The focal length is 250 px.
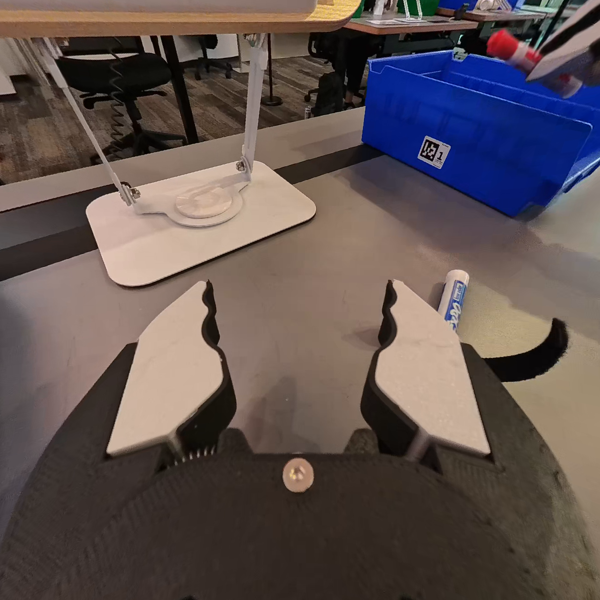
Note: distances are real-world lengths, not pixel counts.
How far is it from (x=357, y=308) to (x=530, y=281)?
0.183 meters

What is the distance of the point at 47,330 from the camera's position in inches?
7.62

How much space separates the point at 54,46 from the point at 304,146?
32.4cm

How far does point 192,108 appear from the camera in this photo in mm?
2528

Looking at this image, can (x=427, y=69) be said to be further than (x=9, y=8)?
Yes

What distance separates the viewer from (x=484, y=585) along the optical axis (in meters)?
0.039

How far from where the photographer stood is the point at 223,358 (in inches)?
3.10

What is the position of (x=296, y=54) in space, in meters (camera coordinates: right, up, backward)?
(-0.054, 4.074, -4.178)

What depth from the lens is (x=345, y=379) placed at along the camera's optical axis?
0.181 metres

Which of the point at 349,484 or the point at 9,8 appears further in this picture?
the point at 9,8

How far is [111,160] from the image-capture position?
175.9 cm

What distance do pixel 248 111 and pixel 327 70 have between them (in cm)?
476.5

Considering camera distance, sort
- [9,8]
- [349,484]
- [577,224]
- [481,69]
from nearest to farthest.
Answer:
[349,484], [9,8], [577,224], [481,69]

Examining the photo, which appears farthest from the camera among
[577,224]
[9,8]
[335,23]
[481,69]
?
[481,69]

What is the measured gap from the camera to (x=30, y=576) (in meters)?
0.040

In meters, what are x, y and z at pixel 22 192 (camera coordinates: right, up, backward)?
(-0.332, 0.128, -0.301)

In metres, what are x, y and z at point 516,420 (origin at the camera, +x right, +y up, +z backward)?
(0.054, -0.030, -0.062)

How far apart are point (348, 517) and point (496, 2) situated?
3852 mm

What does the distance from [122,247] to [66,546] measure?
0.260 metres

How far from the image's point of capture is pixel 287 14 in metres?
0.181

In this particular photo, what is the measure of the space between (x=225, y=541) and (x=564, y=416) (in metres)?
0.237

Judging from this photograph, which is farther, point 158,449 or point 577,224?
point 577,224

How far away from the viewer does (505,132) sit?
27.3 centimetres
